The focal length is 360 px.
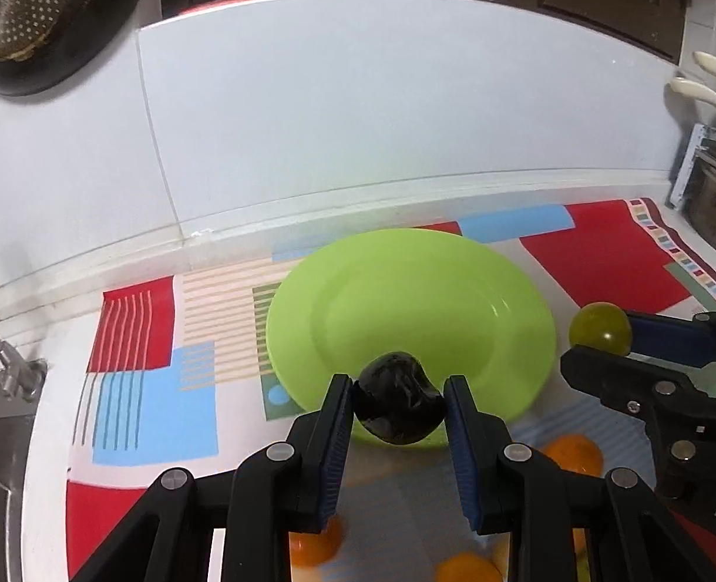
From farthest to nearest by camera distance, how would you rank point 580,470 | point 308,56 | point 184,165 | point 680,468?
point 184,165
point 308,56
point 580,470
point 680,468

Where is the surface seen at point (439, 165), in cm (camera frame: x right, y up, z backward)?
(7.7, 12.3, -33.1)

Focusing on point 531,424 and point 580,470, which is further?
point 531,424

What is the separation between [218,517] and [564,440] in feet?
0.574

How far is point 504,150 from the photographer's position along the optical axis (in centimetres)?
33.3

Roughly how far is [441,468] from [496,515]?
138mm

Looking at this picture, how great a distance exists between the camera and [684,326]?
0.094 metres

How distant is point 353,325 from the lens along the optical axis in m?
0.268

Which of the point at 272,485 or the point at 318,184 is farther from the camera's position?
the point at 318,184

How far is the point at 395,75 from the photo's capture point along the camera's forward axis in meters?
0.262

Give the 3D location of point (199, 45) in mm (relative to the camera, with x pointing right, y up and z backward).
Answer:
(-125, 183, -207)

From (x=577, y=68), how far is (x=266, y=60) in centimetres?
31.0

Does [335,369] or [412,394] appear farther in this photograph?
[335,369]

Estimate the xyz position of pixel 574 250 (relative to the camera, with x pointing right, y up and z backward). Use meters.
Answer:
(0.228, 0.044, -0.332)

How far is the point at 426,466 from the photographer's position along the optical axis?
18.8 cm

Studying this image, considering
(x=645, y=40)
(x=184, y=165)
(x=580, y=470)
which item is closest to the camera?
(x=580, y=470)

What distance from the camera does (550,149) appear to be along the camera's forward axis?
34.3 cm

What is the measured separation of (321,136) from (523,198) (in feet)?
0.749

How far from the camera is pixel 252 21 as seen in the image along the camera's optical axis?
0.677ft

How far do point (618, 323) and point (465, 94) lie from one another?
26.2 cm

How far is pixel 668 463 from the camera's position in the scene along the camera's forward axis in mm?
57

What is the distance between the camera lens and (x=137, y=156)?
0.248 m

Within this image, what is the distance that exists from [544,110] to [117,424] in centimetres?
47.8
